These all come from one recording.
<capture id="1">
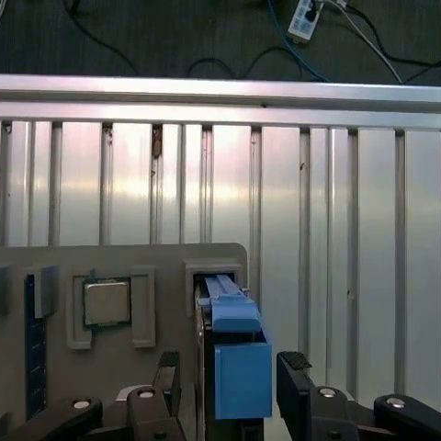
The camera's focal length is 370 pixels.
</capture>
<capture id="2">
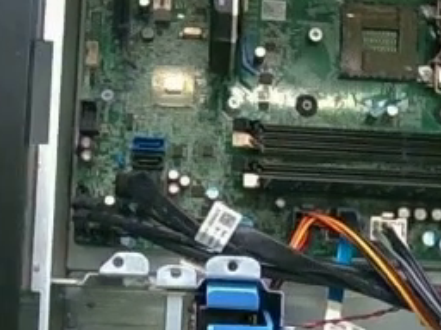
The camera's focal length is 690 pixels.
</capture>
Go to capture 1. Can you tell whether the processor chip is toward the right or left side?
Left
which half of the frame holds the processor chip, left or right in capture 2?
Right
